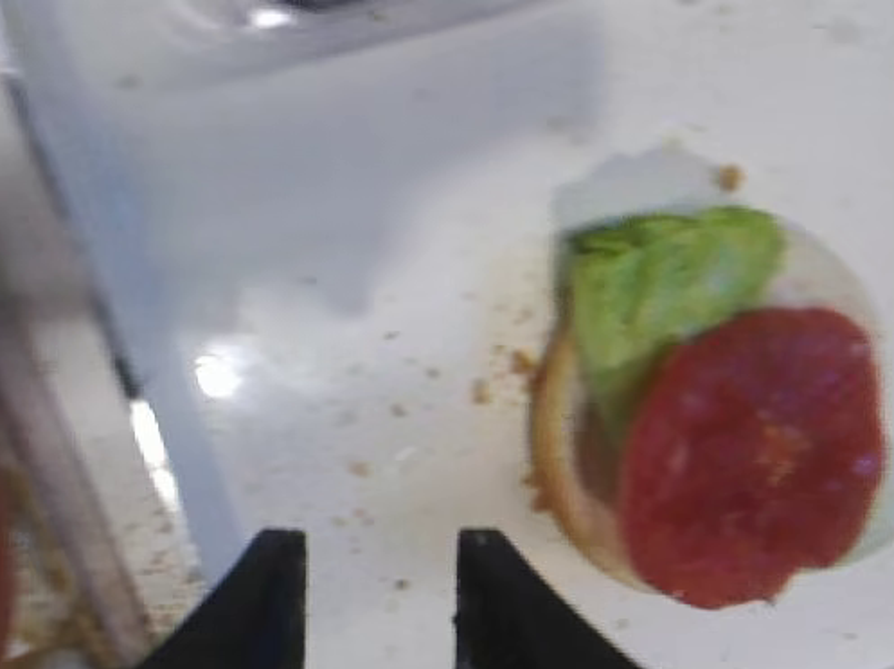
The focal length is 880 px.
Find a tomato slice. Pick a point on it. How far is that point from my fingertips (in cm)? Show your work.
Where the fingertips would meet: at (384, 592), depth ≈ 12.1 cm
Tomato slice: at (756, 445), depth ≈ 18.9 cm
Forward = object depth - fingertip depth = 18.9 - 12.1 = 6.8 cm
Right of the fingertips ≈ 8.0 cm
Down from the fingertips ≈ -1.6 cm
Distance = sqrt(forward^2 + right^2 + down^2) = sqrt(6.8^2 + 8.0^2 + (-1.6)^2) = 10.6 cm
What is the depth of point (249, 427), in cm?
19.4
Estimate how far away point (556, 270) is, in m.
0.20
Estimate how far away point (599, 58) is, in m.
0.18
